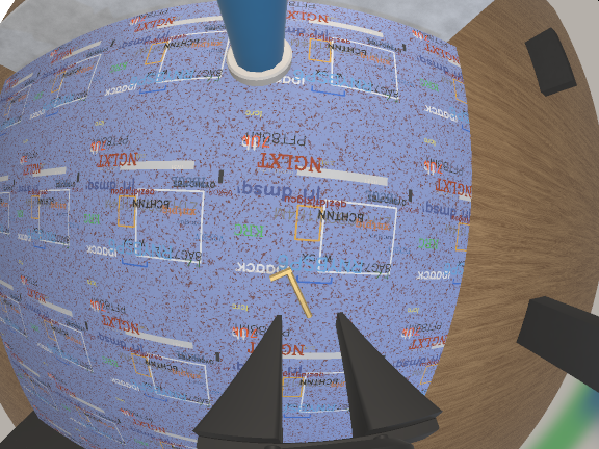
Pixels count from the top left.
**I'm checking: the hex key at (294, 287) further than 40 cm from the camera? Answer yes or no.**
No.

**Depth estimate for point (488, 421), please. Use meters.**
Looks like 1.224 m.

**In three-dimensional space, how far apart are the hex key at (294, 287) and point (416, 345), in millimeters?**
236 mm

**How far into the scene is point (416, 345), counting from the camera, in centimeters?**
Roughly 33.0 cm from the viewpoint.

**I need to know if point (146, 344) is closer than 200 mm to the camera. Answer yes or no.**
No.

